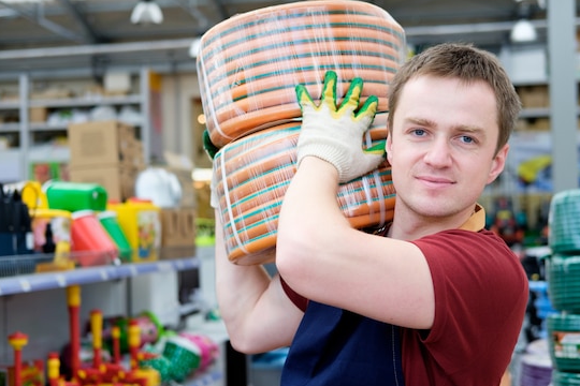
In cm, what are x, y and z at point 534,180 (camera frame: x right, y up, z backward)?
(356, 18, -1154)

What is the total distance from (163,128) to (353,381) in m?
13.7

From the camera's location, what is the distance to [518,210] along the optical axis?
1154cm

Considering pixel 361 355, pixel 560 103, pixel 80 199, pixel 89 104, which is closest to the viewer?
pixel 361 355

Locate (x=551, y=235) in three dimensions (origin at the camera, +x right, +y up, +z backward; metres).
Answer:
(1.20, -0.20, -3.64)

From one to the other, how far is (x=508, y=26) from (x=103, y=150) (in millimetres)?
8501

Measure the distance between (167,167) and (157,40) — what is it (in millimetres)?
9628

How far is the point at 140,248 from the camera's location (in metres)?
4.12

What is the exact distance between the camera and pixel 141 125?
1311 centimetres

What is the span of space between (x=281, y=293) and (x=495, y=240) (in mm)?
496

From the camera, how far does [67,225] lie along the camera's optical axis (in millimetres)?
3348

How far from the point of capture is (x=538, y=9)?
13.3 metres

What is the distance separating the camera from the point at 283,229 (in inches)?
54.1

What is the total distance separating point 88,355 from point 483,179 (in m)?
2.95

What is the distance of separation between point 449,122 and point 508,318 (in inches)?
15.1

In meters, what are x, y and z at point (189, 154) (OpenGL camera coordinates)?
(-1.86, 0.71, -14.71)

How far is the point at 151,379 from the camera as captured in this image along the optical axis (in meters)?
3.77

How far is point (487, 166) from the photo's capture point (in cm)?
149

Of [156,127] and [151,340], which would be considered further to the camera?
[156,127]

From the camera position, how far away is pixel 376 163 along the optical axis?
1.58 meters

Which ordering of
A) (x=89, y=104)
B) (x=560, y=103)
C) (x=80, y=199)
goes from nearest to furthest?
(x=80, y=199) < (x=560, y=103) < (x=89, y=104)

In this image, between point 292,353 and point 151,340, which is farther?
point 151,340

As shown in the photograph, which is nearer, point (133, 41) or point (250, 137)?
point (250, 137)
